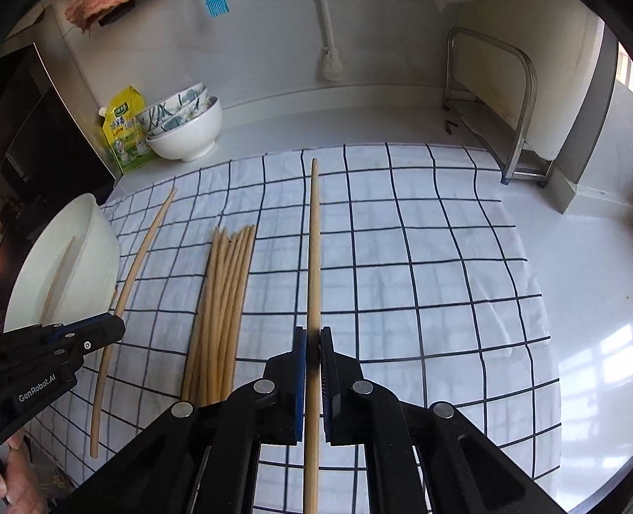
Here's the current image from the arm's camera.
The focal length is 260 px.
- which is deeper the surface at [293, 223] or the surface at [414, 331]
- The surface at [293, 223].
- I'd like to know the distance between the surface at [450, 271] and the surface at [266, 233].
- 0.170 m.
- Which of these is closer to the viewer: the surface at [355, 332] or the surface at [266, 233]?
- The surface at [355, 332].
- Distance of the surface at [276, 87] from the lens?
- 0.374 m.
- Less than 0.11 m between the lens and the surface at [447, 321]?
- No.
